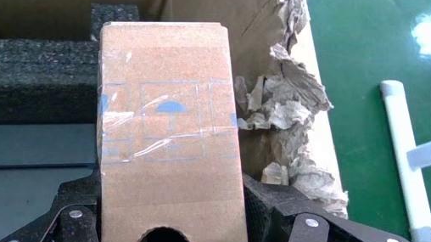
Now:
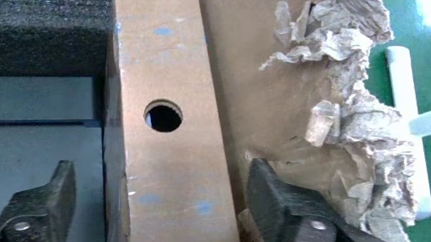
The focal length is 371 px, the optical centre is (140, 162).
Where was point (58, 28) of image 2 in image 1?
[65, 85]
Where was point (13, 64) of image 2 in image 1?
[23, 115]
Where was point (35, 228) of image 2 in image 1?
on the gripper
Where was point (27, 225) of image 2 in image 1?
on the gripper
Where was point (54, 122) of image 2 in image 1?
[60, 166]
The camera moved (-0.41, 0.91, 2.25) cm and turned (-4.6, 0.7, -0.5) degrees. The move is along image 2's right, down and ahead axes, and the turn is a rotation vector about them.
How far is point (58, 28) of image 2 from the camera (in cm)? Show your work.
Same point in image 1: (65, 85)
Lens distortion: small
Without the rotation = (65, 85) rotated by (4.6, -0.7, 0.5) degrees = (60, 52)
Shift in y = 52 − 28 = 24 px
Pixels from centre = 52 − 162 = -110 px
Depth = (focal length × move down − pixels from centre × move ahead) ÷ shift = (371 × 0.91 − (-110) × 2.25) ÷ 24 = (337.61 − (-247.5)) ÷ 24 = 585.11 ÷ 24 = 24.4 cm
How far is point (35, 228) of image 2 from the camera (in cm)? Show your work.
Same point in image 1: it moves with the camera, so can't triangulate
Estimated depth ≈ 10.6 cm
